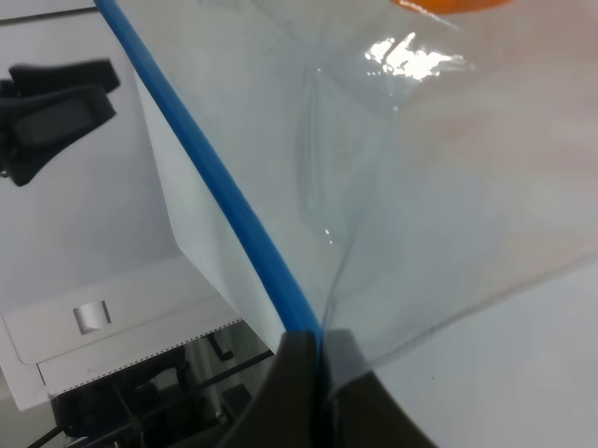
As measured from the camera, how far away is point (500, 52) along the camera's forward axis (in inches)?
8.79

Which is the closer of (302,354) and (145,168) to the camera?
(302,354)

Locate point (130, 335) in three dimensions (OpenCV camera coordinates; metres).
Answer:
(-0.419, 0.272, 1.406)

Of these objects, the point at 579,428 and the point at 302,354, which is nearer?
the point at 302,354

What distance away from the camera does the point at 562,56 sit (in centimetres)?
19.9

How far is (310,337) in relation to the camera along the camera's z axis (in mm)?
110

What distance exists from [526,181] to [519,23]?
0.061 metres

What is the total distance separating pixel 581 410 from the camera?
0.239 metres

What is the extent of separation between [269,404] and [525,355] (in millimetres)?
201

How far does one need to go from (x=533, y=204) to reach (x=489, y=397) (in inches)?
4.34

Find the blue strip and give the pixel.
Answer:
(213,172)

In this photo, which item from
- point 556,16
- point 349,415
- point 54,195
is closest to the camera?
point 349,415

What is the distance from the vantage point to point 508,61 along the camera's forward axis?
0.221 meters

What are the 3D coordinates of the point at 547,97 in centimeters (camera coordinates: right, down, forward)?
(9.0, -4.7, 21.0)

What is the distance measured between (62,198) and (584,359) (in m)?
0.777

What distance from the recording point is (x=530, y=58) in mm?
211

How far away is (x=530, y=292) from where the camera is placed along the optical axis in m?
0.247

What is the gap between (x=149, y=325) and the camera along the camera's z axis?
141.7 centimetres
